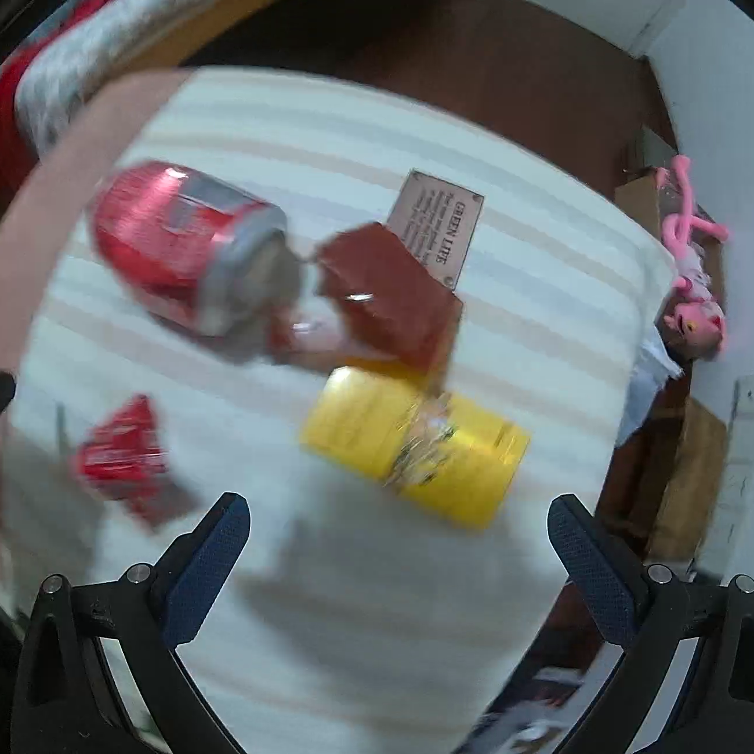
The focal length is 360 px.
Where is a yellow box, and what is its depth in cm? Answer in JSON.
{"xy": [444, 451], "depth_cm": 17.0}
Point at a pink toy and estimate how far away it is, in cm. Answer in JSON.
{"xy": [698, 318], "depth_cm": 46.2}
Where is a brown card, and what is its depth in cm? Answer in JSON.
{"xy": [434, 216], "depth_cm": 19.3}
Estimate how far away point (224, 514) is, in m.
0.09
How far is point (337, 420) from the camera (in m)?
0.16
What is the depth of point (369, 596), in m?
0.17
